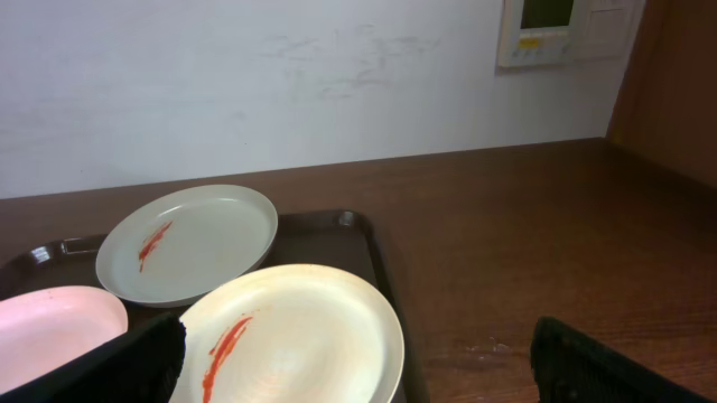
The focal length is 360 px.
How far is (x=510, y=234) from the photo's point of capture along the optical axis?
430mm

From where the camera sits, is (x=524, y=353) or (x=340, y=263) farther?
(x=340, y=263)

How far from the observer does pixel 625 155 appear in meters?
0.618

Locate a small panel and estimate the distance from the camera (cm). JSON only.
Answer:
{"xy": [555, 28], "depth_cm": 58.2}

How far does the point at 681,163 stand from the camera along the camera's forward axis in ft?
1.881

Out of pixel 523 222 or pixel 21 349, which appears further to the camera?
pixel 523 222

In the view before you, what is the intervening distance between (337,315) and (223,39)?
1.427ft

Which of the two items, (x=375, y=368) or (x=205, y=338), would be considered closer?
(x=375, y=368)

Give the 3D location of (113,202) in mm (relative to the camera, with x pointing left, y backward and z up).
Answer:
(371, -554, -3)

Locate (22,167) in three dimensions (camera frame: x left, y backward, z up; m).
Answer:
(0.529, -0.573, 0.052)

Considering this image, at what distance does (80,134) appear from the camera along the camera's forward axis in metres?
0.563

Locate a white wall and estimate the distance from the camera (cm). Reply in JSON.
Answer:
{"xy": [281, 78], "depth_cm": 56.7}

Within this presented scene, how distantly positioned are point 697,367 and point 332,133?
51.6 centimetres

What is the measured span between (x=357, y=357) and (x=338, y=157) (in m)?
0.412

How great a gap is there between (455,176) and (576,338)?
0.516 m

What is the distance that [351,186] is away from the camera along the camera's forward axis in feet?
1.839

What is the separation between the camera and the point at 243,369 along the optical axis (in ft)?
0.929

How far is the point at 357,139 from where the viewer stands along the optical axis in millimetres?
631

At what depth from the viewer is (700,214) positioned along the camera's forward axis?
1.468 feet
